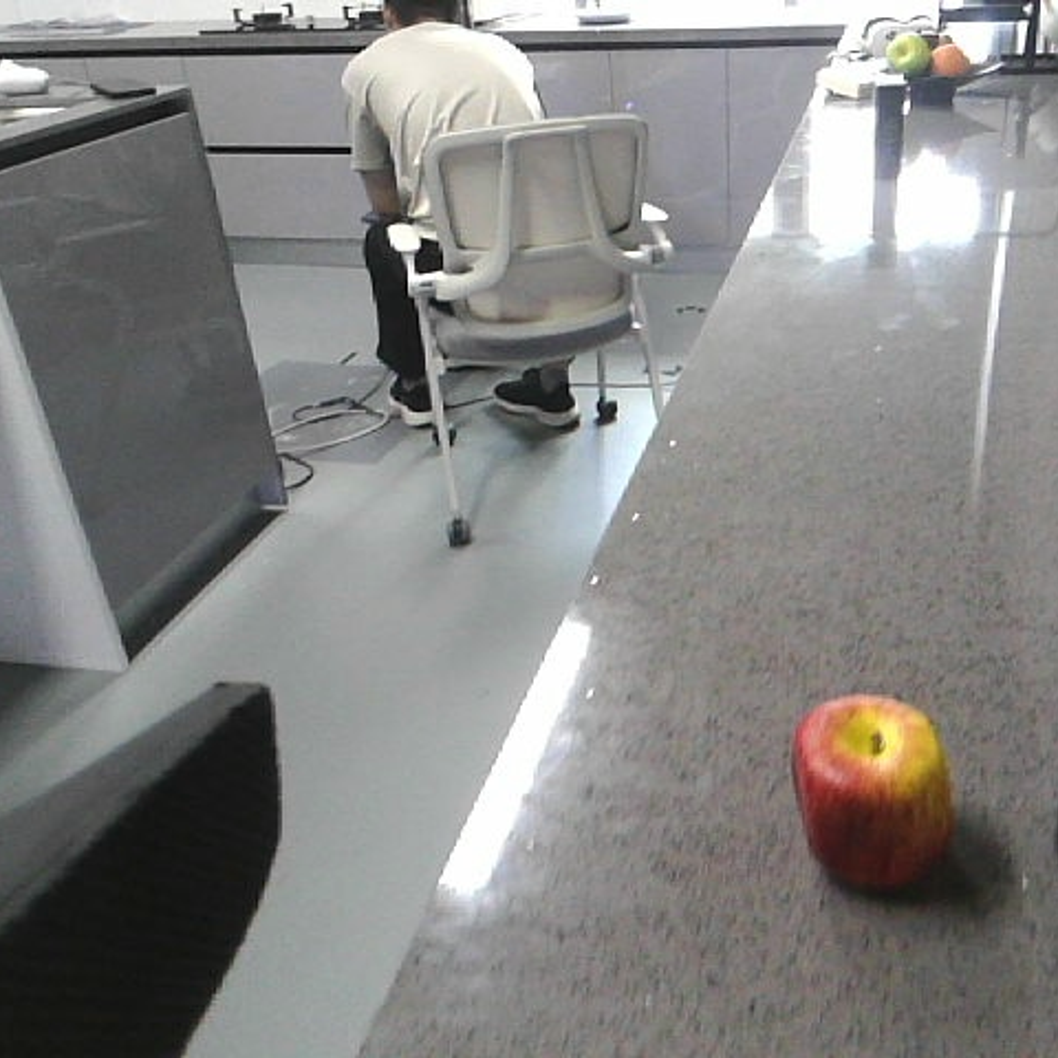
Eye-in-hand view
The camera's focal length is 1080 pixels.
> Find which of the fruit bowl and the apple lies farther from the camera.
the fruit bowl
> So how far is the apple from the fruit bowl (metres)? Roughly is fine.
2.1 meters
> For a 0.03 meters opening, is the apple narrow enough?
no
